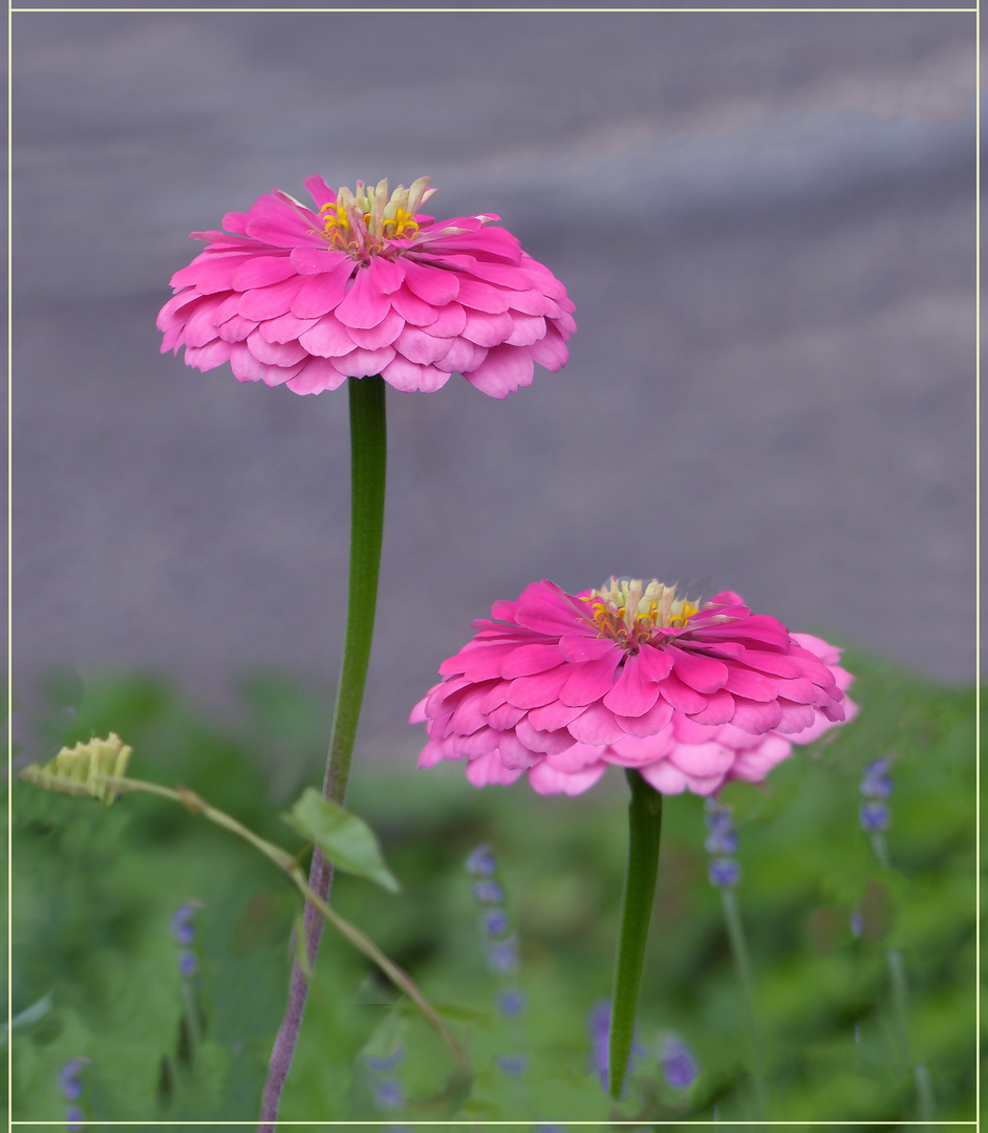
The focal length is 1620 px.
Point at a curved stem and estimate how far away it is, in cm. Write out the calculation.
Location: (632, 921)
Edges: (617, 1098), (639, 774)
Apparent size = sqrt((639 - 617)^2 + (1098 - 774)^2) = 325 px
Actual size: about 7.3 cm
Distance from the camera = focal length * actual size / apparent size = 1620 * 7.3 / 325 = 36.4 cm
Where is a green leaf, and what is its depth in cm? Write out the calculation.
Location: (341, 837)
Edges: (298, 800), (399, 889)
Apparent size = sqrt((399 - 298)^2 + (889 - 800)^2) = 135 px
Actual size: about 2.5 cm
Distance from the camera = focal length * actual size / apparent size = 1620 * 2.5 / 135 = 30.0 cm
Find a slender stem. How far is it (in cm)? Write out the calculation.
Location: (349, 687)
Edges: (270, 1129), (383, 381)
Apparent size = sqrt((383 - 270)^2 + (1129 - 381)^2) = 756 px
Actual size: about 16.9 cm
Distance from the camera = focal length * actual size / apparent size = 1620 * 16.9 / 756 = 36.2 cm
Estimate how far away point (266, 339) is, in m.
0.347
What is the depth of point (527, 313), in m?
0.358
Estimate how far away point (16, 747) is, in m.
0.360
